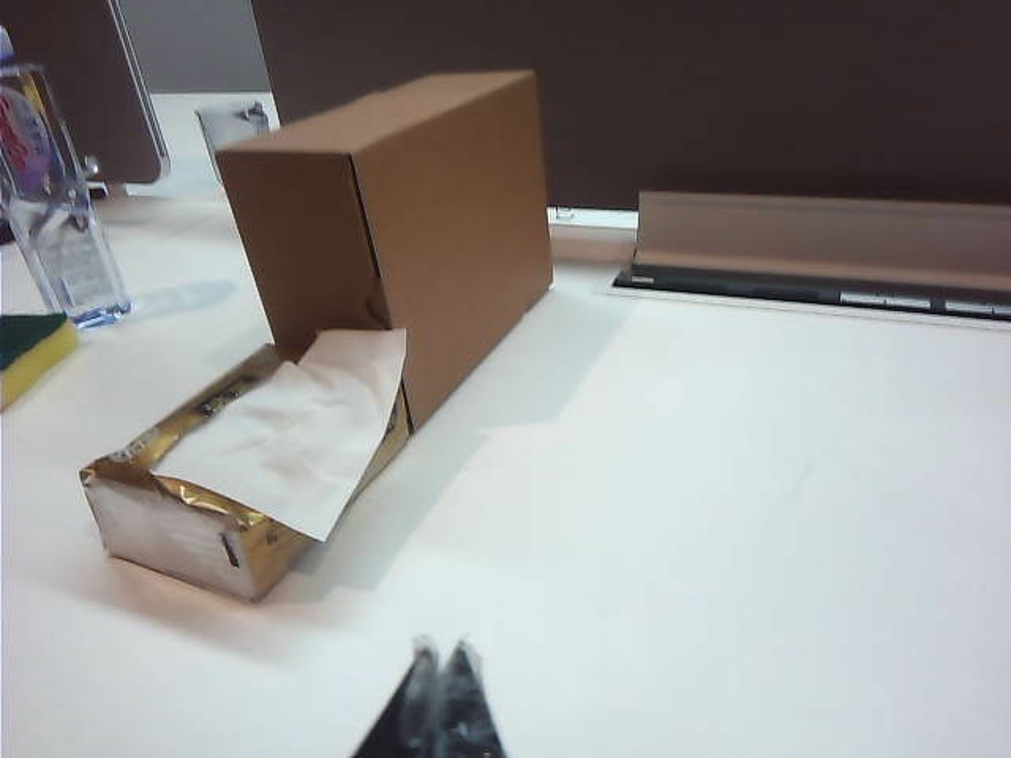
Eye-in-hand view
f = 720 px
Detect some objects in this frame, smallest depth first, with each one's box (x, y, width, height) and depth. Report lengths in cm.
- brown cardboard box: [218, 71, 333, 357], 41.1 cm
- yellow green sponge: [0, 314, 77, 93], 53.5 cm
- clear plastic bottle: [0, 27, 131, 300], 56.0 cm
- black monitor: [253, 0, 758, 208], 57.5 cm
- black monitor: [0, 0, 169, 183], 84.0 cm

